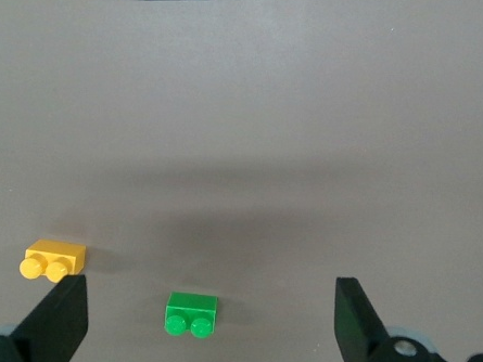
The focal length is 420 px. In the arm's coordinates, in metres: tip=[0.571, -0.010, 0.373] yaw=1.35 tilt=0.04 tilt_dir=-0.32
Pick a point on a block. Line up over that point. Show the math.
Block: at (55, 259)
Spot straight below the gripper: (233, 136)
Gap right in the image ≈ -0.223 m
Gap up in the image ≈ -0.144 m
Image right, in the arm's axes = (cos(yaw), sin(yaw)) = (cos(1.35), sin(1.35)) = (0.219, 0.976)
Image up, in the arm's axes = (-sin(yaw), cos(yaw)) = (-0.976, 0.219)
Move = gap right × image right + gap up × image up = -0.223 × (0.219, 0.976) + (-0.144) × (-0.976, 0.219) = (0.092, -0.249) m
New position = tip + move = (0.571, -0.010) + (0.092, -0.249) = (0.663, -0.259) m
Length of the move = √(0.092² + (-0.249)²) = 0.265 m
Lined up already (within 0.02 m)? 0.265 ≥ 0.02, so no
